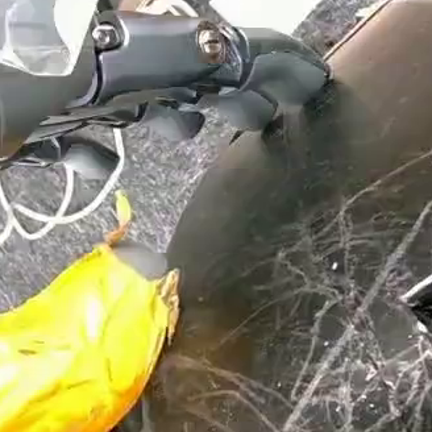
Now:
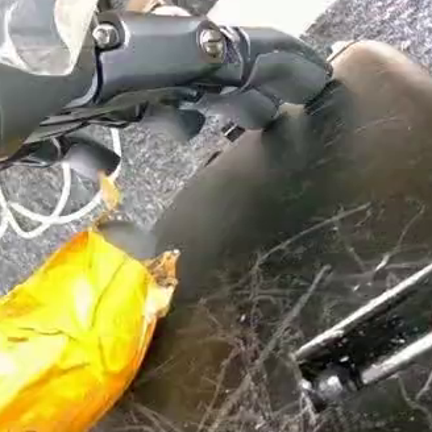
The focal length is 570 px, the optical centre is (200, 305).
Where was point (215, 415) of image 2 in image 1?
[314, 370]
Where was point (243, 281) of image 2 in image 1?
[327, 229]
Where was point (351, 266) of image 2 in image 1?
out of view
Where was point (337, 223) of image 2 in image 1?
out of view
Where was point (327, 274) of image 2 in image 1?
out of view
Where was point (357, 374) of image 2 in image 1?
out of view
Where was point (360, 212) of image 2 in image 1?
out of view
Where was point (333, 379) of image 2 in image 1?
out of view
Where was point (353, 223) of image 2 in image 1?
out of view
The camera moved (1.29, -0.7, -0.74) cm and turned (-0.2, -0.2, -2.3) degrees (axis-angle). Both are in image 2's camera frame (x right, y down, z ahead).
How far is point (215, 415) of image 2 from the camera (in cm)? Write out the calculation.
Match in image 1: (314, 370)
Lens distortion: small
With the camera's turn undone = (314, 370) rotated by (0.2, 0.2, 2.3) degrees = (313, 373)
Disparity in x = 313 - 215 = 98 px
Pixels from centre = 313 - 200 = 113 px
Depth = (focal length * move right - pixels from centre * move ahead) / disparity = (570 * 1.29 - 113 * (-0.74)) / 98 = (735.3 - (-83.62)) / 98 = 818.92 / 98 = 8.4 cm
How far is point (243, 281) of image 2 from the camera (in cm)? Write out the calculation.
Match in image 1: (327, 229)
Lens distortion: small
With the camera's turn undone = (327, 229) rotated by (0.2, 0.2, 2.3) degrees = (332, 232)
Disparity in x = 332 - 243 = 89 px
Pixels from centre = 332 - 200 = 132 px
Depth = (focal length * move right - pixels from centre * move ahead) / disparity = (570 * 1.29 - 132 * (-0.74)) / 89 = (735.3 - (-97.68)) / 89 = 832.98 / 89 = 9.4 cm
